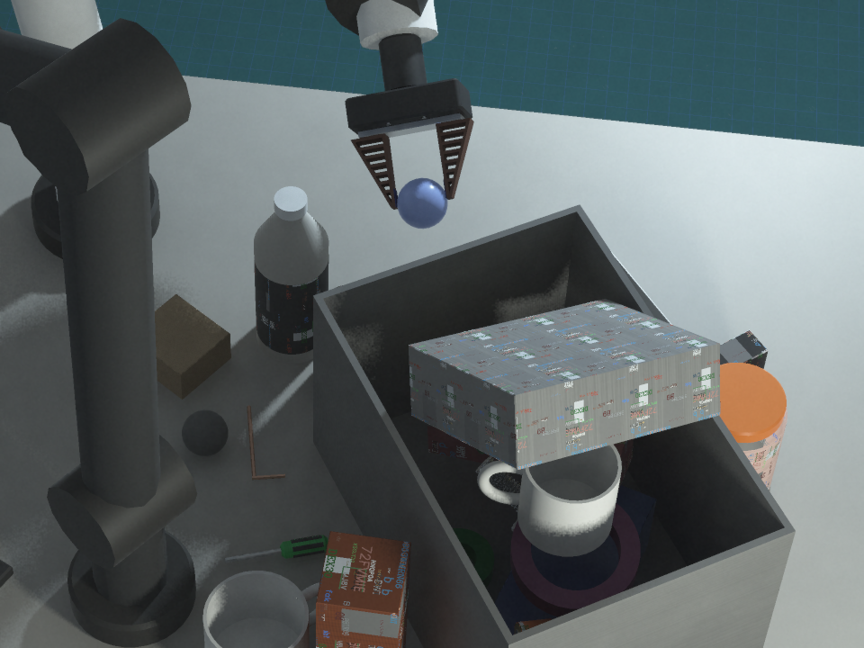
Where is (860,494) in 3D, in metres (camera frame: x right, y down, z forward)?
(0.398, 0.158, 2.283)

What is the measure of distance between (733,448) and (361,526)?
37.6 centimetres

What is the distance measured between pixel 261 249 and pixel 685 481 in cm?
44.0

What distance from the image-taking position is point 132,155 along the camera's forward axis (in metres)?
1.656

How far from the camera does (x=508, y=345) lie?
6.710 feet

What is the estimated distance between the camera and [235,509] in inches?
88.47

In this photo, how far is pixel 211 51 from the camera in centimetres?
382.7

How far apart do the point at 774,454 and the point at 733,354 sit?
0.107 metres

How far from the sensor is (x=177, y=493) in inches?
80.60

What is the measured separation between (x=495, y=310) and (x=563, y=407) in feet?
1.022

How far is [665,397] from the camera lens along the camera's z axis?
2.010 meters

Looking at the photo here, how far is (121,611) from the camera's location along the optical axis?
2136mm

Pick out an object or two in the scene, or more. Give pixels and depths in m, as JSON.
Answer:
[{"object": "ball", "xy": [204, 433], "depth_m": 2.251}, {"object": "box", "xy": [563, 382], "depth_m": 1.952}]

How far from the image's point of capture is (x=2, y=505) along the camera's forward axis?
7.351ft

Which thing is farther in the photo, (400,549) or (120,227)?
(400,549)

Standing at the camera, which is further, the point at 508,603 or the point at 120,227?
the point at 508,603

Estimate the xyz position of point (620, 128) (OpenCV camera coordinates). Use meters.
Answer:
(0.196, -0.203, 2.555)

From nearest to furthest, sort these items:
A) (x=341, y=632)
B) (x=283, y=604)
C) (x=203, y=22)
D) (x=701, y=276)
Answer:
(x=341, y=632) → (x=283, y=604) → (x=701, y=276) → (x=203, y=22)
